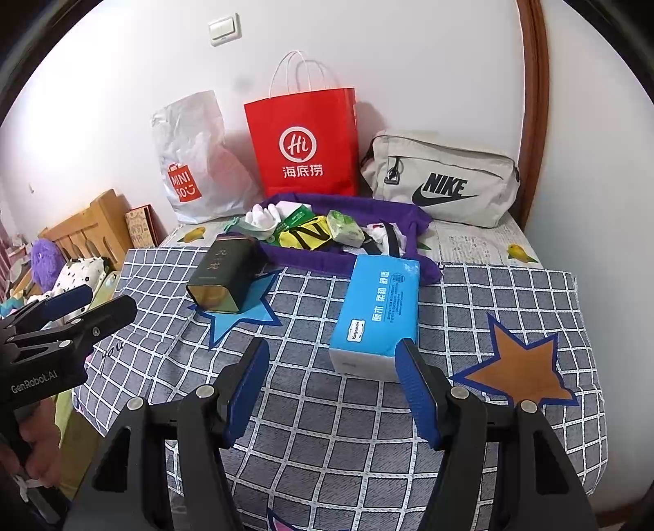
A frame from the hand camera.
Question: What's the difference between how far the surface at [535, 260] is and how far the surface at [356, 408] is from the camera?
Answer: Roughly 0.145 m farther from the camera.

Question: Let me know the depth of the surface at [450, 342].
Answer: 0.293 m, roughly.

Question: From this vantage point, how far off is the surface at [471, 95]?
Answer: It's roughly 0.440 m from the lens.

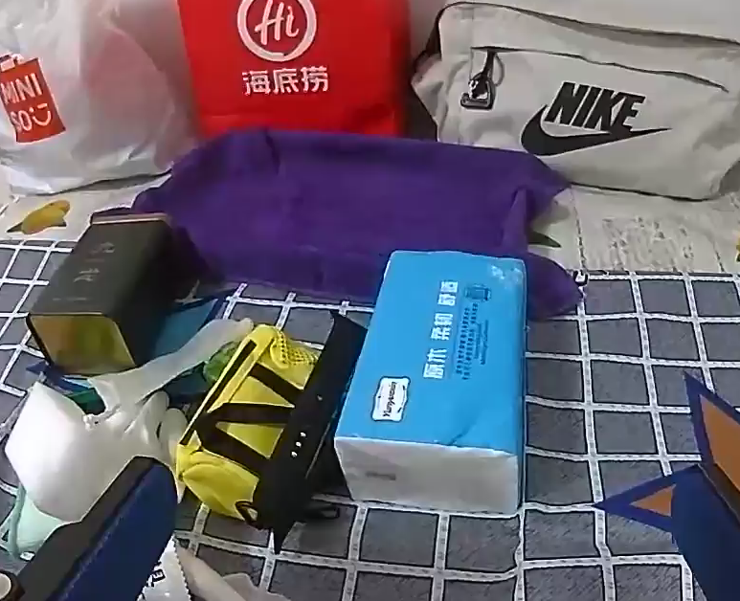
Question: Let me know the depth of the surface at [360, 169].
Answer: 0.584 m, roughly.

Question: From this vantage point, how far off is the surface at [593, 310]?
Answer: It's roughly 0.398 m from the lens.

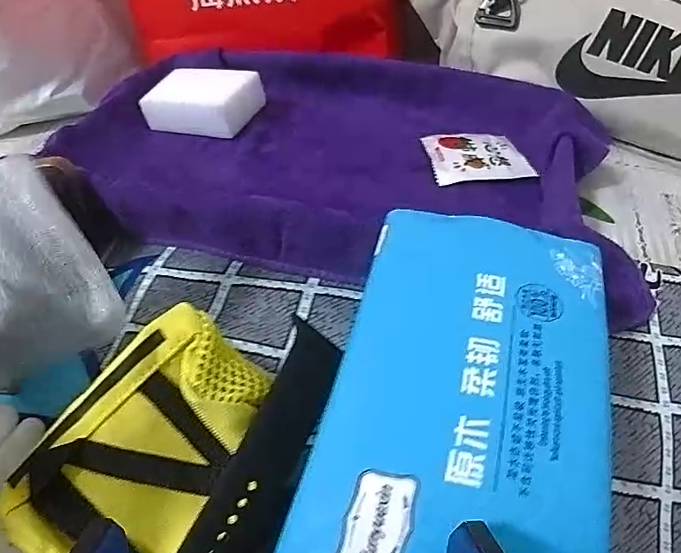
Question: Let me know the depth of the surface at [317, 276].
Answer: 0.269 m, roughly.

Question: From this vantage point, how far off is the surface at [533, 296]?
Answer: It's roughly 0.174 m from the lens.

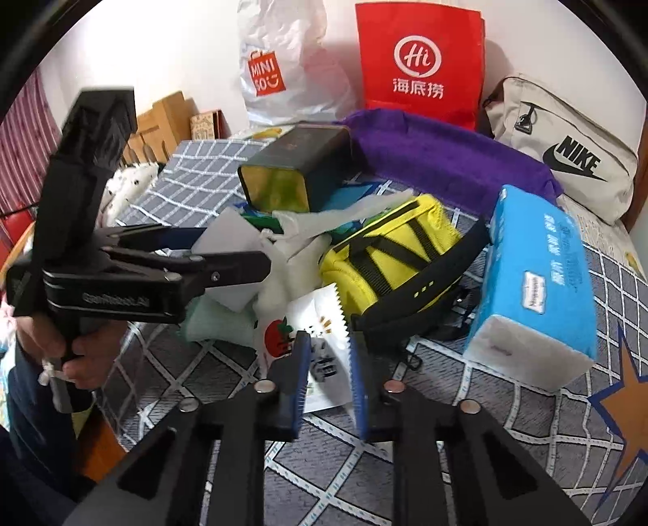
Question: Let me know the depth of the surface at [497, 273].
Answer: 0.125 m, roughly.

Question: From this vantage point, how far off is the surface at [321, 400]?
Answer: It's roughly 0.125 m from the lens.

